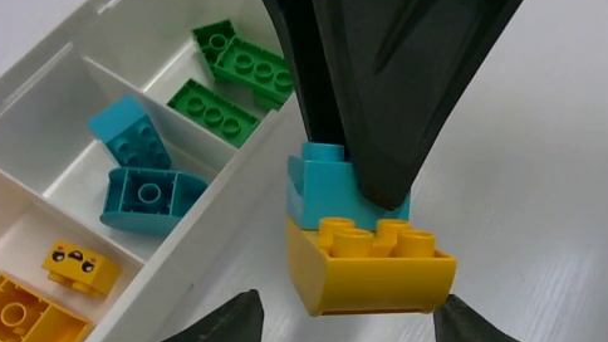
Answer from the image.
If air were blown at the white tray at <35, 167> from the outside inward toward the photo's middle, which way would the white tray at <35, 167> be pushed, right or left? Format: JSON
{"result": "right"}
Facing the lens head-on, would the small cyan block at <122, 125> be off to your left or right? Format: JSON
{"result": "right"}
